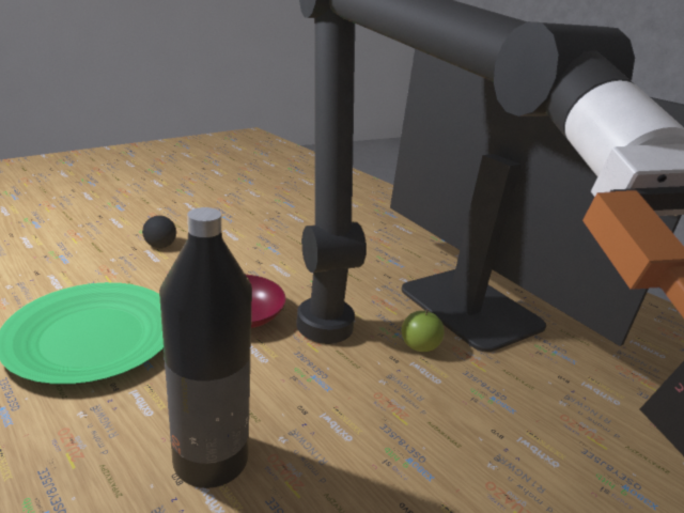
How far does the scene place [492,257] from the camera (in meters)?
0.867

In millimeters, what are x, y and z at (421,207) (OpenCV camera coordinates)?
(152, -94, 1003)

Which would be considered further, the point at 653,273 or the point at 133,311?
the point at 133,311

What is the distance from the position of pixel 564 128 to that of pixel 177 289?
34.2 cm

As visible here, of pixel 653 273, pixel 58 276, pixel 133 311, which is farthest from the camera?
pixel 58 276

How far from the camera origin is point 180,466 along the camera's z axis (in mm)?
557

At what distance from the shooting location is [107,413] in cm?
63.7

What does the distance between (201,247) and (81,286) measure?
1.641 ft

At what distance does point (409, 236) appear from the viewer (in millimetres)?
1196

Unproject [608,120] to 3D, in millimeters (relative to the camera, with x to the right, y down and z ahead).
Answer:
(174, -89, 349)

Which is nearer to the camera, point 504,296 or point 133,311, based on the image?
point 133,311

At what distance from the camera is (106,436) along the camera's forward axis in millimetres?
605

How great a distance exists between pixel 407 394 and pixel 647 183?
48.8 centimetres

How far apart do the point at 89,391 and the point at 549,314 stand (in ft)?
2.538

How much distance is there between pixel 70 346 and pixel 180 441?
306 mm

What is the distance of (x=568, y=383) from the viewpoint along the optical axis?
2.604 ft

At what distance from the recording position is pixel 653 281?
0.905 feet

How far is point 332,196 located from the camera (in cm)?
73.1

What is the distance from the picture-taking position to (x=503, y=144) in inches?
32.26

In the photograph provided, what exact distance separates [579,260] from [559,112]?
1.348 ft

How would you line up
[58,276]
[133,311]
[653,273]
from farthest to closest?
[58,276], [133,311], [653,273]

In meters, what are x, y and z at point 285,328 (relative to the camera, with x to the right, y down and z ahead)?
(-0.092, 0.118, 0.835)
